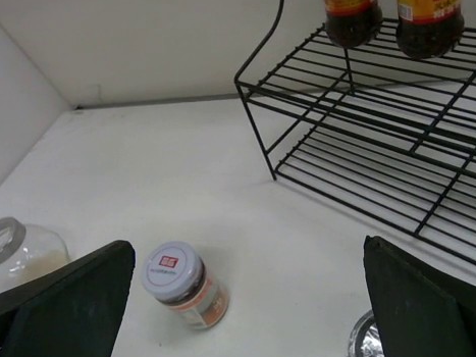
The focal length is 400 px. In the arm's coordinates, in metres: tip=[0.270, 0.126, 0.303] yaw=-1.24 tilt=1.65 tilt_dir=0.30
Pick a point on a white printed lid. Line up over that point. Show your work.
White printed lid: at (172, 268)
Spot straight below the gripper: below the image
Gap right in the image ~ -0.148 m
Gap up in the image ~ 0.142 m
Image right, in the arm's axes = (cos(yaw), sin(yaw)) = (cos(-1.24), sin(-1.24)) = (0.325, -0.946)
Image up, in the arm's axes = (-sin(yaw), cos(yaw)) = (0.946, 0.325)
Move = gap right * image right + gap up * image up = -0.148 * (0.325, -0.946) + 0.142 * (0.946, 0.325) = (0.086, 0.186) m
New position = tip + move = (0.270, 0.126) + (0.086, 0.186) = (0.356, 0.312) m
Length of the move = sqrt(0.086**2 + 0.186**2) = 0.205 m
Lined up already (within 0.02 m)? 0.205 >= 0.02, so no
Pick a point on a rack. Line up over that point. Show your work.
Rack: at (465, 160)
Spot straight below the gripper: below the image
Gap right in the image ~ 0.180 m
Gap up in the image ~ 0.283 m
Image right, in the arm's axes = (cos(yaw), sin(yaw)) = (cos(-1.24), sin(-1.24)) = (0.325, -0.946)
Image up, in the arm's axes = (-sin(yaw), cos(yaw)) = (0.946, 0.325)
Move = gap right * image right + gap up * image up = 0.180 * (0.325, -0.946) + 0.283 * (0.946, 0.325) = (0.326, -0.078) m
New position = tip + move = (0.270, 0.126) + (0.326, -0.078) = (0.596, 0.048) m
Length of the move = sqrt(0.326**2 + (-0.078)**2) = 0.335 m
Lined up already (within 0.02 m)? 0.335 >= 0.02, so no
